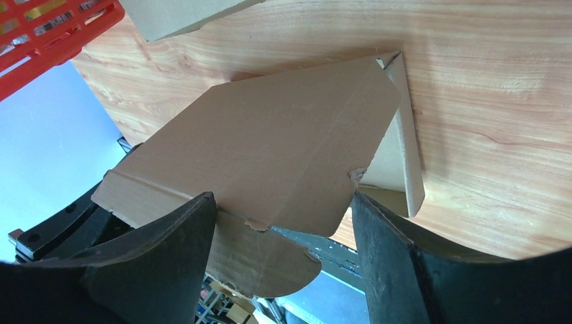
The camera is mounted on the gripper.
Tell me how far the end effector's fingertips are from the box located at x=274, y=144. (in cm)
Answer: Roughly 3.3cm.
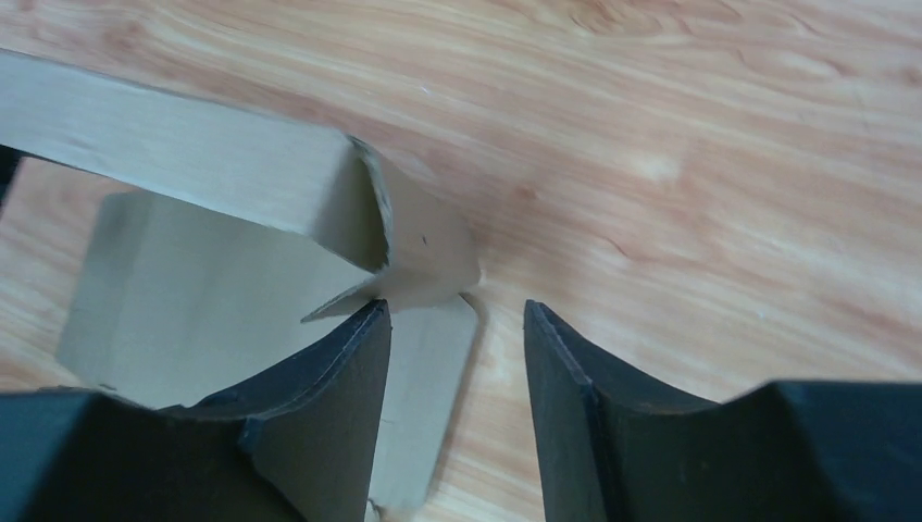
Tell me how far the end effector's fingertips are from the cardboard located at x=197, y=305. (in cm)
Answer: Roughly 19.8cm.
